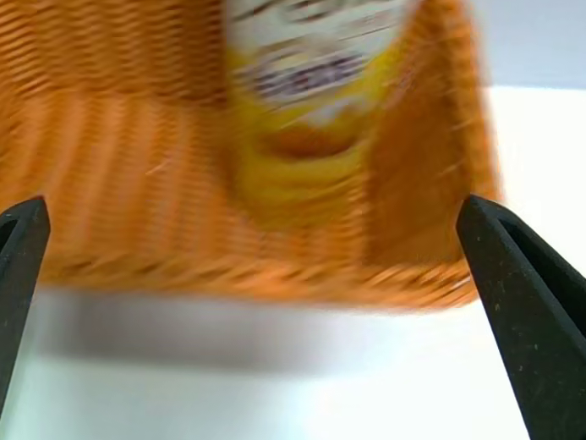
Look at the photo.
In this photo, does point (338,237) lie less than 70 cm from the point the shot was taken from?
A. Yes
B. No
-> A.
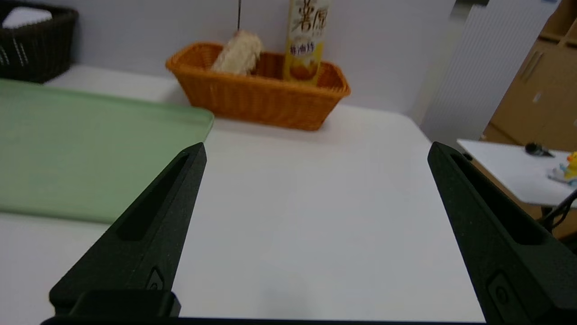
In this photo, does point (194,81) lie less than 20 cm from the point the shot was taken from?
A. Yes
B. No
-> B.
